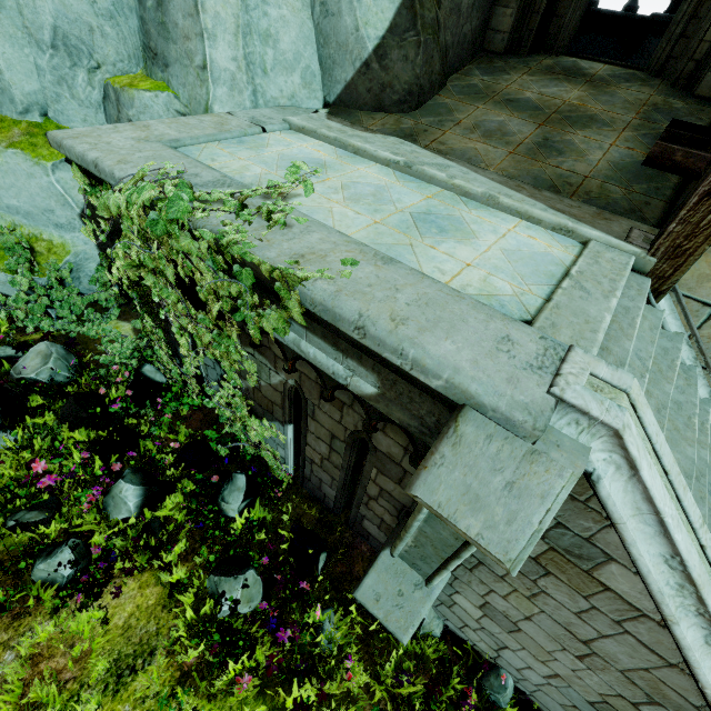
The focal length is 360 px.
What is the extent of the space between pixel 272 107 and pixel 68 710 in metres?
7.47

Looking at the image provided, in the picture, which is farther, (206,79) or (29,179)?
(29,179)

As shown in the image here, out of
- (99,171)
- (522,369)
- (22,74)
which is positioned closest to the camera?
(522,369)

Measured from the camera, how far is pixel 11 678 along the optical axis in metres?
3.11

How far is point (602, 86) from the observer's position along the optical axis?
5930 mm

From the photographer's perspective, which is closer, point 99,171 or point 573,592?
point 573,592

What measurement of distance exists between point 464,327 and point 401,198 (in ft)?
7.14

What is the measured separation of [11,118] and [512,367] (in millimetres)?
8282

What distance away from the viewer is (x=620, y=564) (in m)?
2.10

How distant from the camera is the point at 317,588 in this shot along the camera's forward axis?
4.53 meters

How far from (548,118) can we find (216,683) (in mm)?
8183

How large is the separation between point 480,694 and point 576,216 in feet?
17.0

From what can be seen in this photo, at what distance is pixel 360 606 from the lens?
4328mm

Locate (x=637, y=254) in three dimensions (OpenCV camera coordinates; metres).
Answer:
(2.67, -0.95, 3.37)

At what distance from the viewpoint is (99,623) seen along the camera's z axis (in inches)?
146

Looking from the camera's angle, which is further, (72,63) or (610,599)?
(72,63)

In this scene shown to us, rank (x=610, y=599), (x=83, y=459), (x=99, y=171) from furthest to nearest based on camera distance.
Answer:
(x=83, y=459)
(x=99, y=171)
(x=610, y=599)

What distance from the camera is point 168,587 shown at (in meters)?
4.12

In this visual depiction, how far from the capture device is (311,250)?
2701 millimetres

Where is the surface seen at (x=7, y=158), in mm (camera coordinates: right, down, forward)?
(-5396, -3055, 5508)

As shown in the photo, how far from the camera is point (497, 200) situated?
12.8 feet

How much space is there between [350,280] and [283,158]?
8.72 feet

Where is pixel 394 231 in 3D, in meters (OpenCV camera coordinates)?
(0.36, -1.13, 3.25)
